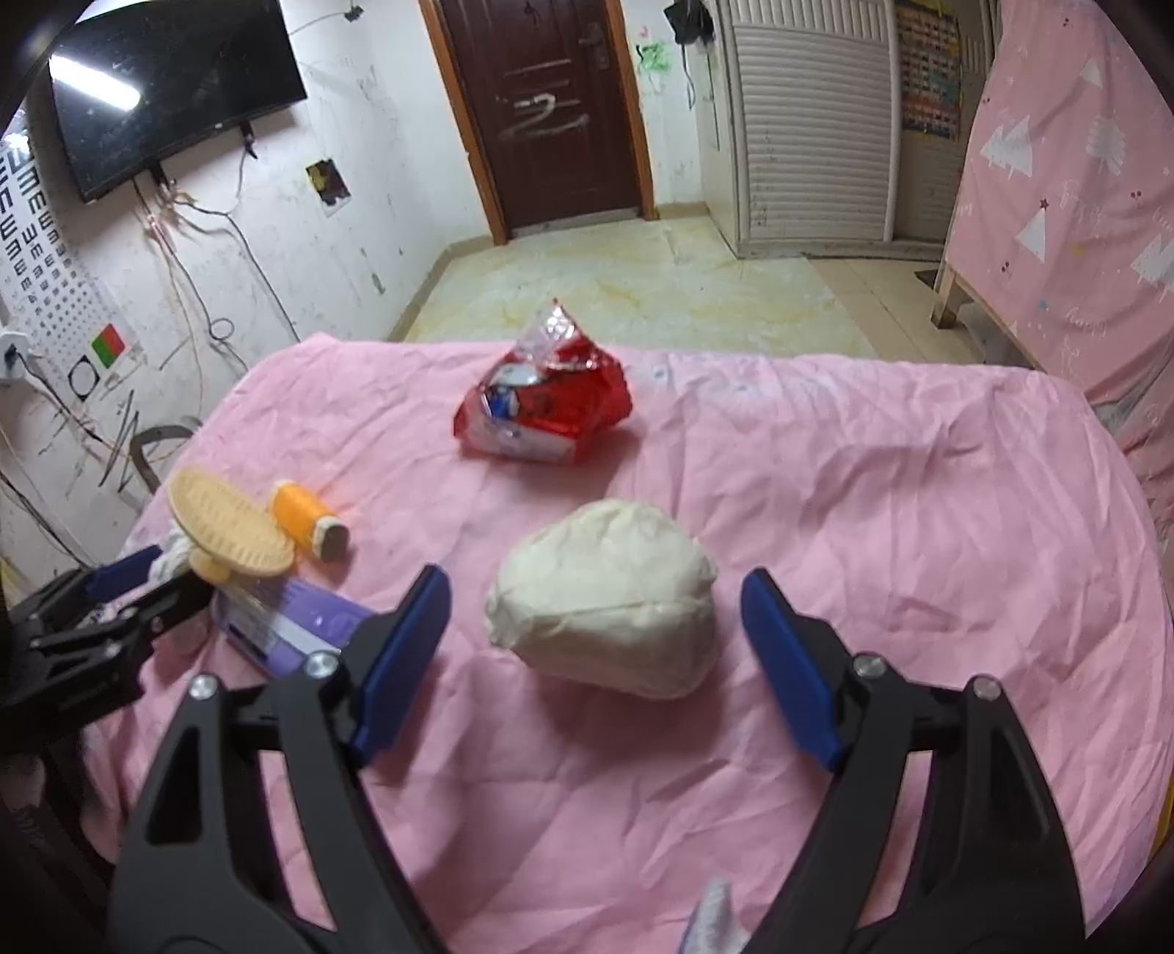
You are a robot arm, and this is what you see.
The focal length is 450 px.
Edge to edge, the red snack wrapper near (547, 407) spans 2 inches.
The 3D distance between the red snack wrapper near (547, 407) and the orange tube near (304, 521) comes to 4 inches.
